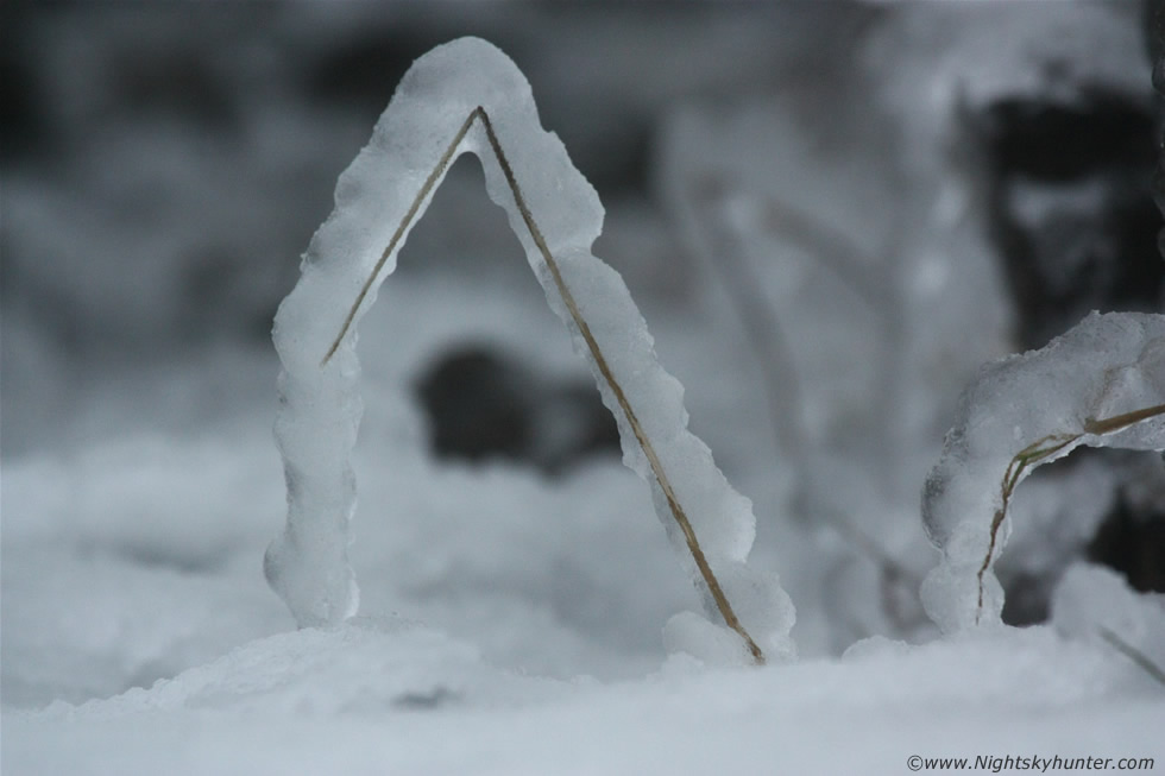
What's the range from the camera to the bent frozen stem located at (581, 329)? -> Roughly 294 millimetres.
